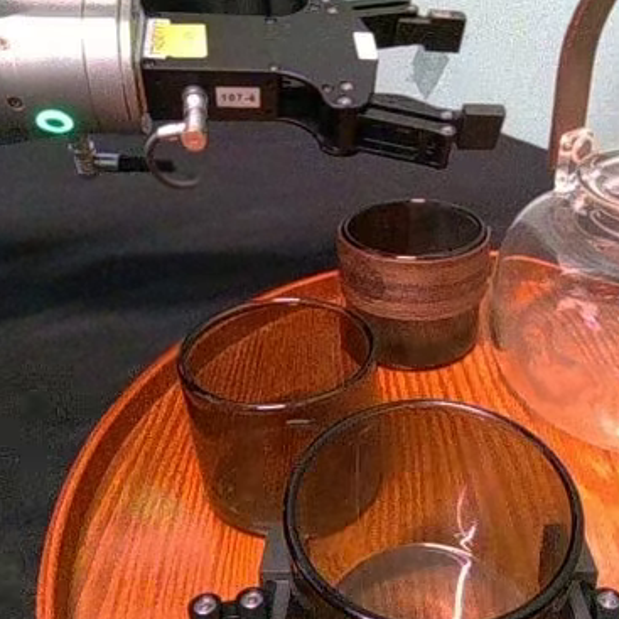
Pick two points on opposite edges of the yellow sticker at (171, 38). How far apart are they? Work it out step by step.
True size ≈ 2.4 cm
Edges: (147, 38), (206, 38)
Apparent size = 206 - 147 = 59 px
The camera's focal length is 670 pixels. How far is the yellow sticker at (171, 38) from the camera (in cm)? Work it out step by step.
Distance = focal length · true size / apparent size = 670 · 2.4 / 59 = 27.3 cm
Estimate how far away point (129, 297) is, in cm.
38.1
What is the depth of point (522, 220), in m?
0.279
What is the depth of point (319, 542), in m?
0.179
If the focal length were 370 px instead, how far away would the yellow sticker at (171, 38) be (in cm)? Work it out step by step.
Distance = focal length · true size / apparent size = 370 · 2.4 / 59 = 15.1 cm
